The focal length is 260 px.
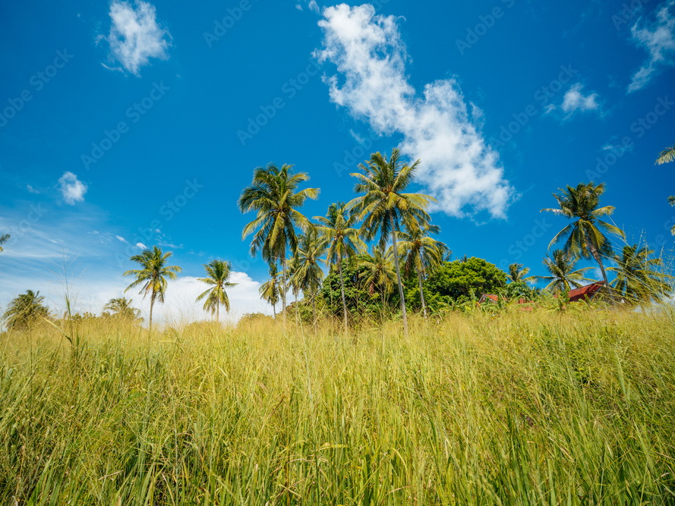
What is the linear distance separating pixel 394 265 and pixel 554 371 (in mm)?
27309

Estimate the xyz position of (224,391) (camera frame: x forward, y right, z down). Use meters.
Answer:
(2.14, -0.97, 1.18)

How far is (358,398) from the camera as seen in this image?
7.19 ft

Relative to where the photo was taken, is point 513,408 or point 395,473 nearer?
point 395,473

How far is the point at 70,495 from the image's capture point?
4.30 feet

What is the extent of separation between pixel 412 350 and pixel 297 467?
92.5 inches

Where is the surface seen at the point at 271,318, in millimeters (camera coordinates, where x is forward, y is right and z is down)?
(5134, -1366, 1324)

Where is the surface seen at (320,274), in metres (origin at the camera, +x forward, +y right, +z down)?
(27.18, -2.03, 2.28)

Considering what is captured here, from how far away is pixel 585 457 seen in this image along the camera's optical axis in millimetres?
1525

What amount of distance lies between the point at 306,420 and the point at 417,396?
1.19 m

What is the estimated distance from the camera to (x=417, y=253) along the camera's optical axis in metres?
25.4

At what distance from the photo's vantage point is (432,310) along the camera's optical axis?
21.6ft

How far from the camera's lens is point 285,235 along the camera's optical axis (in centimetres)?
1983

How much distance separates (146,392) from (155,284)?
105 feet

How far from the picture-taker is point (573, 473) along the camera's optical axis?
4.59ft

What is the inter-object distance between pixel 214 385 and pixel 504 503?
6.73 feet

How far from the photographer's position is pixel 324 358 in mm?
2834

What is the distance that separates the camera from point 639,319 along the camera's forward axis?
379cm

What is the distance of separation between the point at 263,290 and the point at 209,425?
113 feet

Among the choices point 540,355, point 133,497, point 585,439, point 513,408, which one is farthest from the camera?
point 540,355

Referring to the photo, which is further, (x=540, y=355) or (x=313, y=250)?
(x=313, y=250)

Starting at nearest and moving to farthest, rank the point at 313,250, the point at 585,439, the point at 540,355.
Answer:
1. the point at 585,439
2. the point at 540,355
3. the point at 313,250

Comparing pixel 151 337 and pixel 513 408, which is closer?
pixel 513 408
